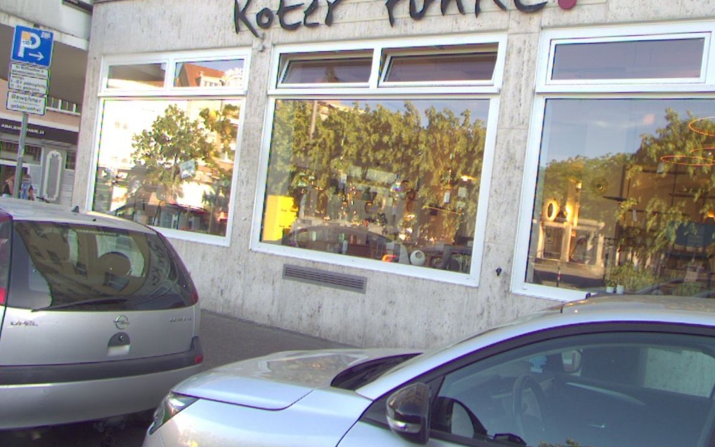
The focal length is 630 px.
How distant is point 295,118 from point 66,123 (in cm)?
2114

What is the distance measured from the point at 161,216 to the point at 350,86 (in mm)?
3665

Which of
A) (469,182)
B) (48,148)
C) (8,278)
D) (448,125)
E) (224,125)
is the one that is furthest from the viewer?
(48,148)

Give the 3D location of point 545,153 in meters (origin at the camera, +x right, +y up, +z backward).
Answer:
(1.99, 0.71, -6.56)

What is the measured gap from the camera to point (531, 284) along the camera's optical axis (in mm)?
6248

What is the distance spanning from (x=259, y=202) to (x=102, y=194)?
3.62m

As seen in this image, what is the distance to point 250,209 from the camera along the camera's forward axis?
839cm

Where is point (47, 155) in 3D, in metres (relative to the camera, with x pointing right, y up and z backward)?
(-12.39, 2.62, -26.37)

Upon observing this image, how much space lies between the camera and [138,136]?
11134mm

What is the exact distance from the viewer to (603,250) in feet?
36.0

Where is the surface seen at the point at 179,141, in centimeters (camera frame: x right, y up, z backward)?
(-322, 142, -1180)

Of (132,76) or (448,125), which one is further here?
(448,125)

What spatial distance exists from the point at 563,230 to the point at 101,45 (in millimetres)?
14552

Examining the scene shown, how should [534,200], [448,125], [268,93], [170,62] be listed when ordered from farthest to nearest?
1. [448,125]
2. [170,62]
3. [268,93]
4. [534,200]

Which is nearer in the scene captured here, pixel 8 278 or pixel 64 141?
pixel 8 278

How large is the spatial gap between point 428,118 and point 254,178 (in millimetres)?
7006

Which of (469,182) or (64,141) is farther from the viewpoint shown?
(64,141)

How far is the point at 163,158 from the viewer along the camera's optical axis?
38.0 ft

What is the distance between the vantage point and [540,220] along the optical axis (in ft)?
21.1

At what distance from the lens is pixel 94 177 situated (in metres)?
10.3

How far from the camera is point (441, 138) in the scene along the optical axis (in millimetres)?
12323

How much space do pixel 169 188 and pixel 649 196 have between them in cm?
1432

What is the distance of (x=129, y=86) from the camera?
426 inches
